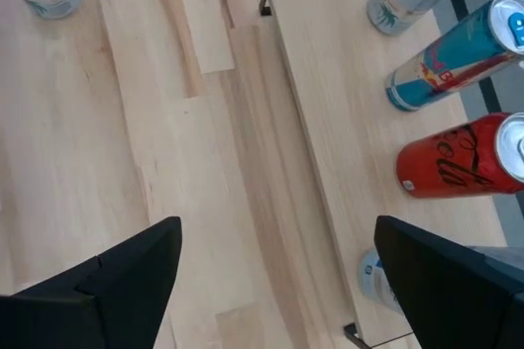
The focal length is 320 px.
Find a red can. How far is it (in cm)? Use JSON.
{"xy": [493, 155], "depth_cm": 23.4}
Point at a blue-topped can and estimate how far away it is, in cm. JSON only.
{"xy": [499, 36], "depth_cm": 23.3}
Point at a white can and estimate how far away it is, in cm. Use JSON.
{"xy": [374, 284], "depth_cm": 29.9}
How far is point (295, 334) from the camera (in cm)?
35.6
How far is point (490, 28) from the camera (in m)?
0.23
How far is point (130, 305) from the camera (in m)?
0.07
